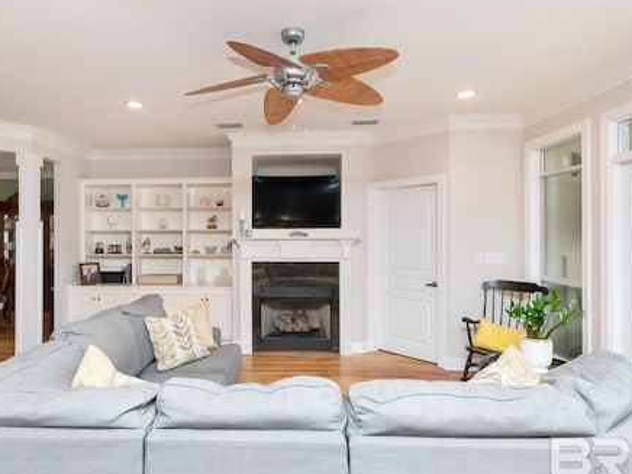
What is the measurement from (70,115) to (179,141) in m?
1.42

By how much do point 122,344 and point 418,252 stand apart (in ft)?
10.9

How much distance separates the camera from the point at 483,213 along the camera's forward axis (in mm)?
4774

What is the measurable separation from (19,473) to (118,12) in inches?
86.7

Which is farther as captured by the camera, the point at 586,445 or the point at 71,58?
the point at 71,58

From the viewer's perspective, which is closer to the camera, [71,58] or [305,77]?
[305,77]

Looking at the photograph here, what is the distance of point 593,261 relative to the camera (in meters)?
3.76

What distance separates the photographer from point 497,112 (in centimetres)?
460

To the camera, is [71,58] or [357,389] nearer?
[357,389]

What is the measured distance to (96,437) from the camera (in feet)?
4.65

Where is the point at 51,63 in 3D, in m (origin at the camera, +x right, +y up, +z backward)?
(-1.82, 1.19, -2.98)

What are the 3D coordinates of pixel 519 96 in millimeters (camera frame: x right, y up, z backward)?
(1709, 1192, -4113)

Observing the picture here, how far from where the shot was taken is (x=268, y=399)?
155 centimetres

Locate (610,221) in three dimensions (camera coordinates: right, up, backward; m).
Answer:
(2.12, 0.11, -3.55)

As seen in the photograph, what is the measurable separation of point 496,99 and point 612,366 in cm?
284

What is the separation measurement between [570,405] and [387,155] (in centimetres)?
402

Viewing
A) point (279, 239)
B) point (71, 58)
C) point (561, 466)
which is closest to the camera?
point (561, 466)

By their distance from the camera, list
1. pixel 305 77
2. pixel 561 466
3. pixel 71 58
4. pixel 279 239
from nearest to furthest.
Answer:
pixel 561 466 < pixel 305 77 < pixel 71 58 < pixel 279 239

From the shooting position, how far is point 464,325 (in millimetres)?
4761

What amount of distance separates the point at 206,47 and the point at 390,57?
1.26 m

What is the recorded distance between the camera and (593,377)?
5.99 ft

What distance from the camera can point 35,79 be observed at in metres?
3.26

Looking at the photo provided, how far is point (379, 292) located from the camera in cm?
543
